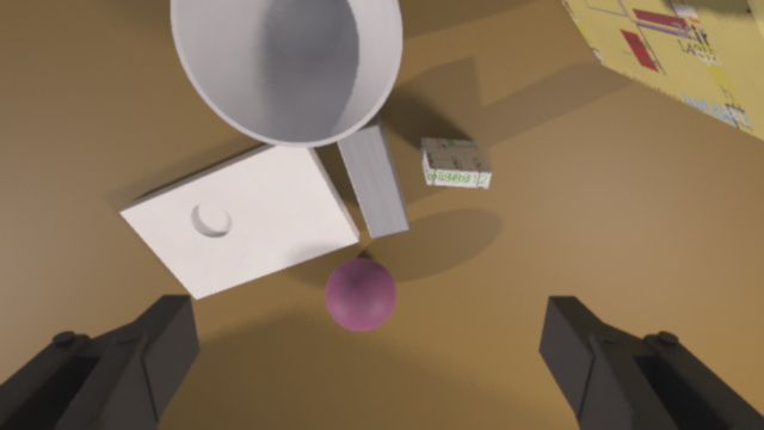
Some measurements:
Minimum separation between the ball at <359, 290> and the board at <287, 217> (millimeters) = 12
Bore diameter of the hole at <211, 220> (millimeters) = 31
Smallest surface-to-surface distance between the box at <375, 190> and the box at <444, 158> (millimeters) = 20
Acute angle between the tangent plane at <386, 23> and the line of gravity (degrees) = 28
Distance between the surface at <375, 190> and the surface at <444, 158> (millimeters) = 50
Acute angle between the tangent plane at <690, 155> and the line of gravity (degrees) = 90
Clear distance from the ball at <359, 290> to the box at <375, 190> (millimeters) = 29
